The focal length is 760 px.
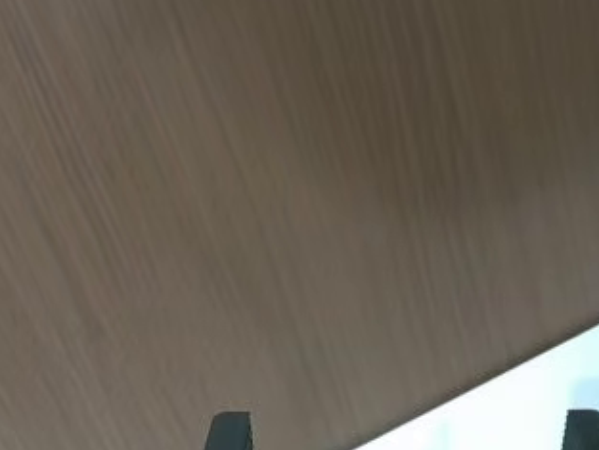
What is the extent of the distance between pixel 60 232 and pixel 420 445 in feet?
0.720

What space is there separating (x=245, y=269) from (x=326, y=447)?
0.118 meters

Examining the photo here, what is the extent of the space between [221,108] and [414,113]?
0.101 metres

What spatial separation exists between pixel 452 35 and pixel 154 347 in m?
0.218

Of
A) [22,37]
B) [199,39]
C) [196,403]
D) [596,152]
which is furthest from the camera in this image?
[596,152]

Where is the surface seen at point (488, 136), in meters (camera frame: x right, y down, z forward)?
(0.104, -0.048, 0.410)

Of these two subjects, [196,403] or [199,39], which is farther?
[196,403]

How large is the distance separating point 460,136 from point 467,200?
0.118ft

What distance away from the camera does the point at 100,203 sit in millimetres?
352

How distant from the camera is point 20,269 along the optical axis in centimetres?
34.8

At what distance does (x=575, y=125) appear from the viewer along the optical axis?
427mm

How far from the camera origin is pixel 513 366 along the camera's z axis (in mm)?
452

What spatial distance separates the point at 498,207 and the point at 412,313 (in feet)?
0.254

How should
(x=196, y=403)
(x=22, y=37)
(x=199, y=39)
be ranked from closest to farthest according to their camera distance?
(x=22, y=37)
(x=199, y=39)
(x=196, y=403)

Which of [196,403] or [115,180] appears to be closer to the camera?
[115,180]

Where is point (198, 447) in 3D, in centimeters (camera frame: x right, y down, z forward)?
(-5.3, 11.7, 39.5)

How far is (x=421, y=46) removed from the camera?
385mm

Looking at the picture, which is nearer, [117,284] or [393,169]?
[117,284]

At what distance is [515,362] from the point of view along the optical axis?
45.2cm

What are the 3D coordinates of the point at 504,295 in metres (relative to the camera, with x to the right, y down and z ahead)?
(0.122, 0.042, 0.438)

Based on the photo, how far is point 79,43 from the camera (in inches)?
13.16

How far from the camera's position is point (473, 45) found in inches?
15.52

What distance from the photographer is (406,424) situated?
0.433m
